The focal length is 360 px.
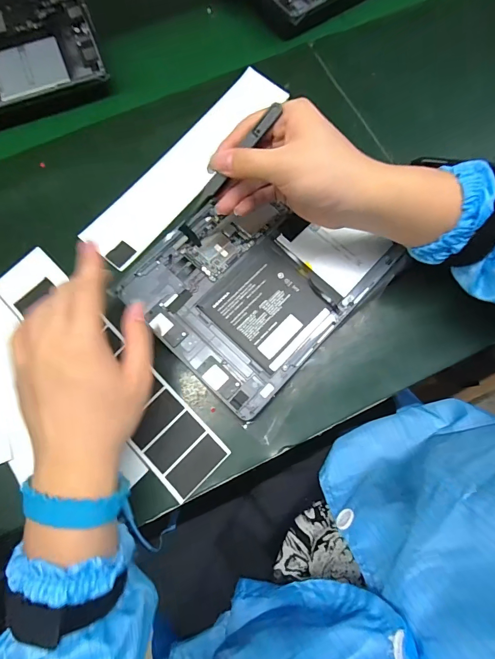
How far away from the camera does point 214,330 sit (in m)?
0.317

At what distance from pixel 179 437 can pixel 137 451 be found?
0.120ft

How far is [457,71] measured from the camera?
40.9 cm

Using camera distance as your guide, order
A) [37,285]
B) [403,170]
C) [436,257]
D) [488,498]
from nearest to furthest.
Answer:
[488,498] → [403,170] → [436,257] → [37,285]

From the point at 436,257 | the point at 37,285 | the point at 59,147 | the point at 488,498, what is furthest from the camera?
the point at 59,147

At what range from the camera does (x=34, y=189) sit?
0.372m

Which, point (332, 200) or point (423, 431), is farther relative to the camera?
point (423, 431)

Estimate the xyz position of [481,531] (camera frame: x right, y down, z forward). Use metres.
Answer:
(0.134, 0.117, 0.207)

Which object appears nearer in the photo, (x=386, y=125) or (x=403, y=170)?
(x=403, y=170)

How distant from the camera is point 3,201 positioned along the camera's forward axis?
1.192 feet

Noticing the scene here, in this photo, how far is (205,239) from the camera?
0.337 m

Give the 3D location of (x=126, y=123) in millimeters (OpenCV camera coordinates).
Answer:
(-131, -223, 390)

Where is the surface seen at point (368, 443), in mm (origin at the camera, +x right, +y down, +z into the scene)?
(135, 128, 404)

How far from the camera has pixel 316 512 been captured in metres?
0.370

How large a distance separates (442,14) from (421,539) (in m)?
0.559

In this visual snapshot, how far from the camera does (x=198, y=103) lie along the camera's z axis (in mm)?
392

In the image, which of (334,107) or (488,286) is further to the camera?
(334,107)

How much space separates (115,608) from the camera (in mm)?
237

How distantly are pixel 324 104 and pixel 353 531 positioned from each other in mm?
437

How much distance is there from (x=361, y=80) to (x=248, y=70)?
0.129 m

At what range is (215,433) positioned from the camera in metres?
0.308

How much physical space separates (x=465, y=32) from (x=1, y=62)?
1.720 feet

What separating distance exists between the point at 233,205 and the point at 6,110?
29.5 cm
